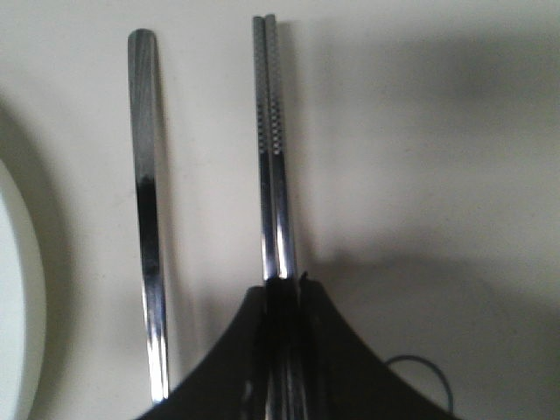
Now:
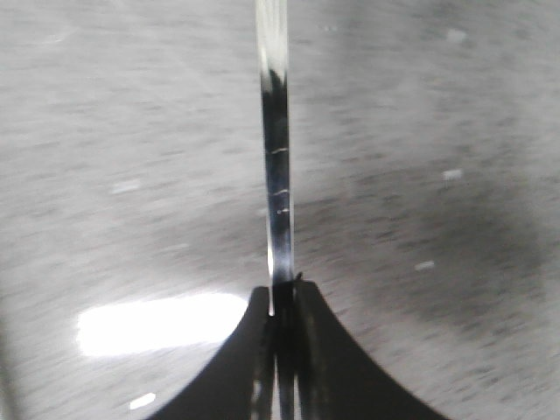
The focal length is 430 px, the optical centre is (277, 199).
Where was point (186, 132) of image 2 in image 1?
out of view
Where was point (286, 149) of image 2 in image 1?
moved
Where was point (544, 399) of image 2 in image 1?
out of view
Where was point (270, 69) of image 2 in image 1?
moved
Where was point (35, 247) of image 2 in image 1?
out of view
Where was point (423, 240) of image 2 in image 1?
out of view
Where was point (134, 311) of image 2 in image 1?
out of view
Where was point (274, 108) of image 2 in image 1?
moved
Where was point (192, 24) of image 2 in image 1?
out of view
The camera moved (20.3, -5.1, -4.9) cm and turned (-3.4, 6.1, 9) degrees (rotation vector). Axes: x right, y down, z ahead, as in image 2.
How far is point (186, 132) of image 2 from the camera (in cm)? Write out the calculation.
Same point in image 1: out of view, so can't triangulate
Estimated depth ≈ 17.0 cm
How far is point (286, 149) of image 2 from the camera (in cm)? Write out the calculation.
Same point in image 1: it moved, so can't triangulate
Estimated depth ≈ 9.6 cm
